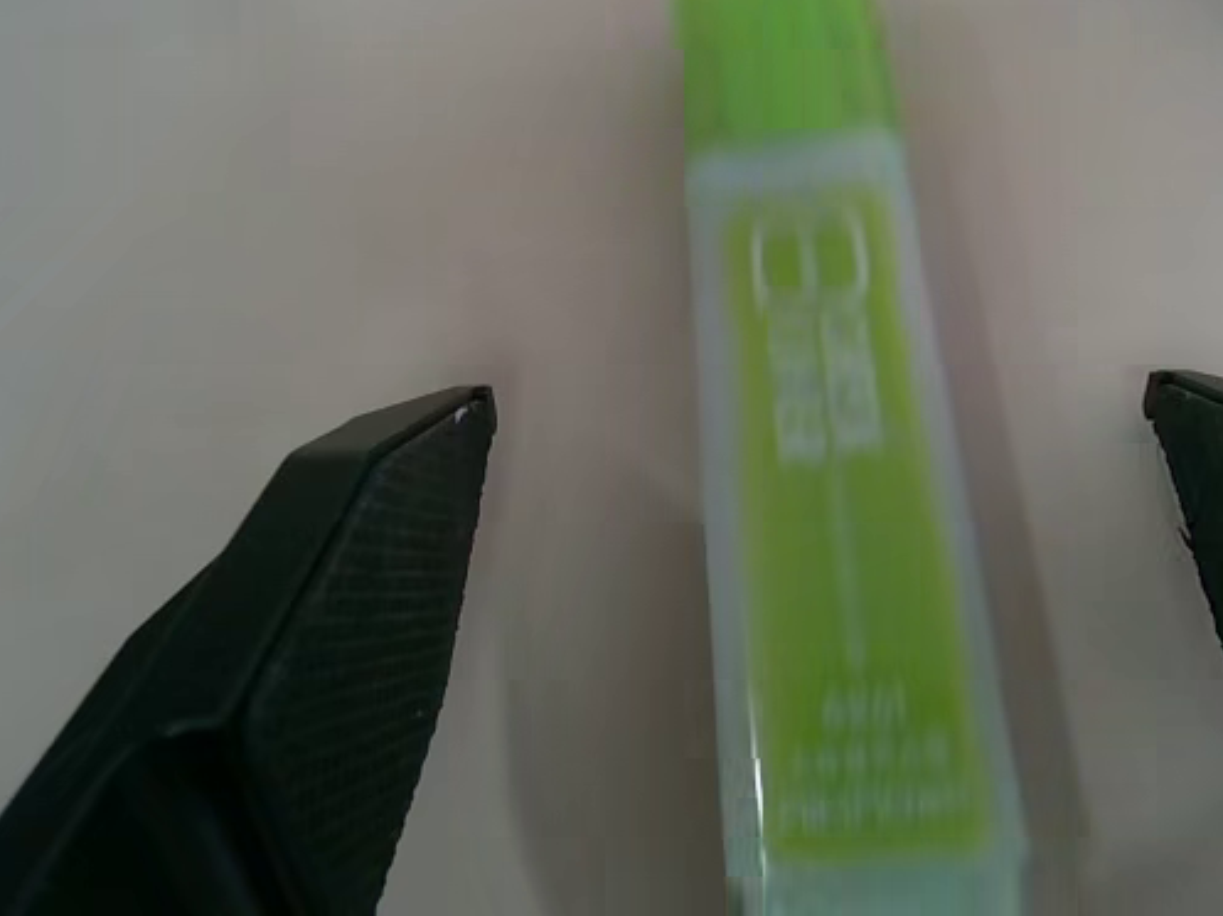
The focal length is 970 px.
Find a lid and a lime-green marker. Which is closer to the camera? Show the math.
Lid: pixel (776, 6), depth ≈ 11.0 cm
Lime-green marker: pixel (864, 742), depth ≈ 8.0 cm
Comparison: 8.0 < 11.0
Closer to the camera: lime-green marker
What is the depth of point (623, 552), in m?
0.104
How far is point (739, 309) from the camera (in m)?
0.097
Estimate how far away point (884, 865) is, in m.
0.076
